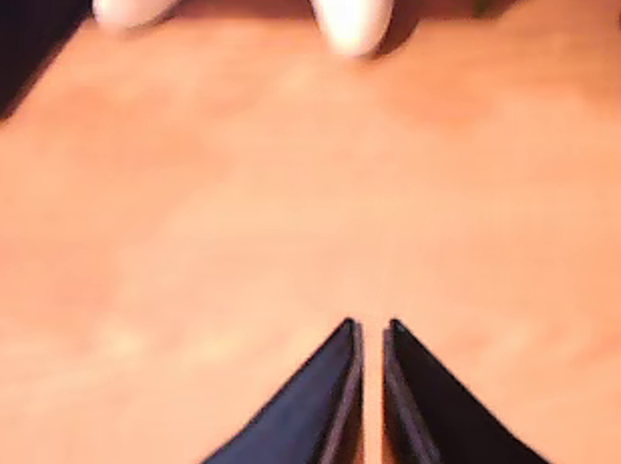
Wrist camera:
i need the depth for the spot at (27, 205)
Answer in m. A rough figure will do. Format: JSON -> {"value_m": 0.39}
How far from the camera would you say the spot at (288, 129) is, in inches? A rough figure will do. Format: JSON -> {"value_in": 16}
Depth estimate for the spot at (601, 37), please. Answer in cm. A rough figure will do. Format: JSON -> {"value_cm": 40}
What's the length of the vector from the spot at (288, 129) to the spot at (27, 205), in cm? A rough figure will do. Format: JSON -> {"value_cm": 11}
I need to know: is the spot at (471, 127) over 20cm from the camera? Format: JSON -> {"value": true}
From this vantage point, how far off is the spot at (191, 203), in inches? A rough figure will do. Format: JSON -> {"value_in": 15}
